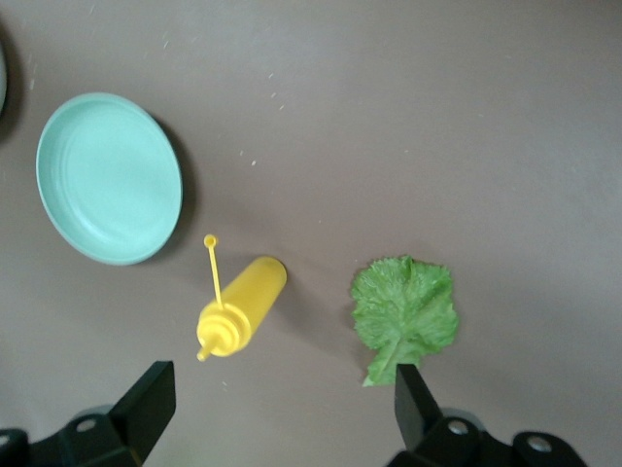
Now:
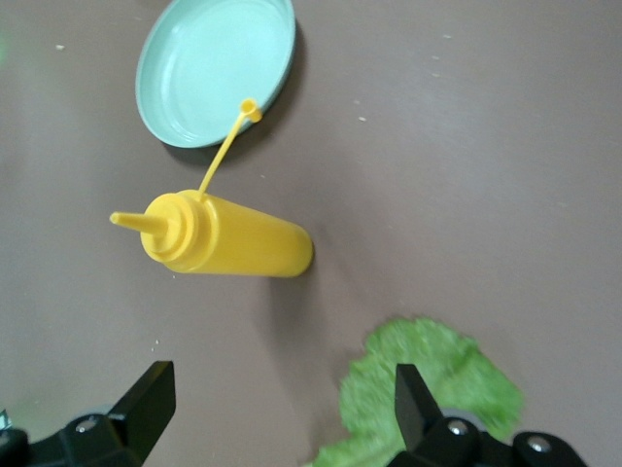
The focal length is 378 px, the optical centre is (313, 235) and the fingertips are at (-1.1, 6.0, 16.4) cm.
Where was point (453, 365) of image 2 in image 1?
[405, 276]
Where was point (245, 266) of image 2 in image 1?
[264, 315]
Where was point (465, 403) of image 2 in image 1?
[423, 293]
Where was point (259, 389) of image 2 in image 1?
[310, 362]
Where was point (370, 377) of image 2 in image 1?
[367, 313]
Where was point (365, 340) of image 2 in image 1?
[350, 294]
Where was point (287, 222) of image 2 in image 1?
[258, 263]
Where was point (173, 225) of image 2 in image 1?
[224, 334]
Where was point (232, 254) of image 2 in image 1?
[256, 315]
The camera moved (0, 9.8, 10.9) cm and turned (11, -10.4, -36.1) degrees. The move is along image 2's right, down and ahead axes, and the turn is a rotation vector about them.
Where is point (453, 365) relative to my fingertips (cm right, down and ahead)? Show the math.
Same point in image 1: (405, 276)
Lens distortion: small
Corrected for the turn = (405, 276) rotated by (-11, 10.4, 36.1) degrees = (413, 427)
Disparity in y = 427 - 365 = 62 px
Pixels from centre = 427 - 235 = 192 px
Depth = (focal length * move down - pixels from centre * move ahead) / disparity = (378 * 9.8 - 192 * 10.9) / 62 = (3704.4 - 2092.8) / 62 = 1611.6 / 62 = 26.0 cm
Right of the camera = (x - centre x) * depth / focal length = (453 - 313) * 26.0 / 378 = 9.6 cm
Down from the camera = (y - centre y) * depth / focal length = (365 - 235) * 26.0 / 378 = 8.9 cm
From the fingertips = (right, down, depth) - fingertips = (9.6, 8.9, 26.0) - (-1.1, 6.0, 16.4) = (10.7, 2.9, 9.6) cm
Would closing now pinch that exact spot? no
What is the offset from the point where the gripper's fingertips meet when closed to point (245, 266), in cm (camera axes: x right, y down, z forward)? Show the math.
Same point in image 1: (264, 315)
Lens distortion: small
Corrected for the turn = (264, 315) rotated by (-11, 10.4, 36.1) degrees = (266, 362)
Disparity in y = 362 - 266 = 96 px
Pixels from centre = 362 - 235 = 127 px
Depth = (focal length * move down - pixels from centre * move ahead) / disparity = (378 * 9.8 - 127 * 10.9) / 96 = (3704.4 - 1384.3) / 96 = 2320.1 / 96 = 24.2 cm
Right of the camera = (x - centre x) * depth / focal length = (245 - 313) * 24.2 / 378 = -4.4 cm
Down from the camera = (y - centre y) * depth / focal length = (266 - 235) * 24.2 / 378 = 2.0 cm
From the fingertips = (right, down, depth) - fingertips = (-4.4, 2.0, 24.2) - (-1.1, 6.0, 16.4) = (-3.3, -4.0, 7.8) cm
Would closing now pinch that exact spot? no
